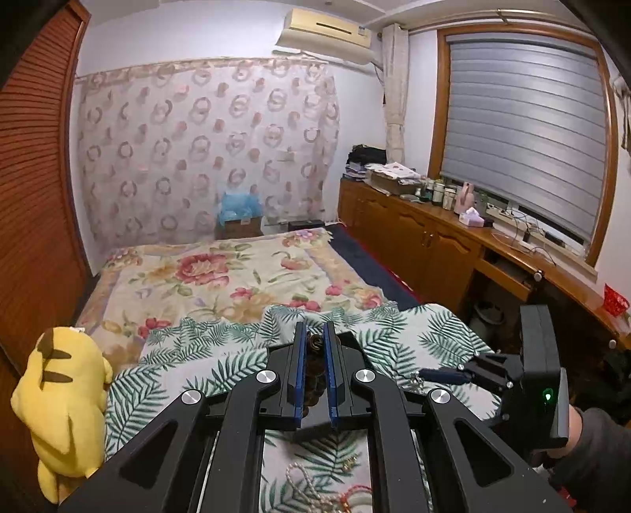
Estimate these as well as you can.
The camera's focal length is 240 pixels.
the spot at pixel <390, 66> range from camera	1.54 metres
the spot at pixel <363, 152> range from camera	2.00 metres
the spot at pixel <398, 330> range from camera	0.43 metres
